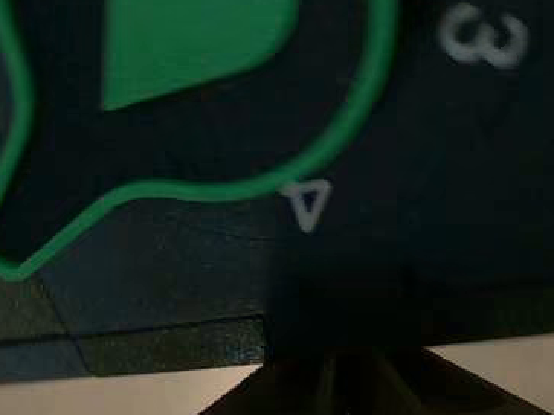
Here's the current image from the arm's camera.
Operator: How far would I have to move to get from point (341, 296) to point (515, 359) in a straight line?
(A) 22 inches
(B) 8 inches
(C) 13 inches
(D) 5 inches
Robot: (D)
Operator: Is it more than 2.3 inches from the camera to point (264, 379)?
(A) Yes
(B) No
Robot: (A)
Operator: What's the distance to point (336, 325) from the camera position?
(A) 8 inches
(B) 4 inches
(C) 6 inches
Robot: (B)
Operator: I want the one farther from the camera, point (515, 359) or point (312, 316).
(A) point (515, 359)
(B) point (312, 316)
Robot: (A)
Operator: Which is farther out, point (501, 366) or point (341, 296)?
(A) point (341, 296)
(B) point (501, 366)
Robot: (B)
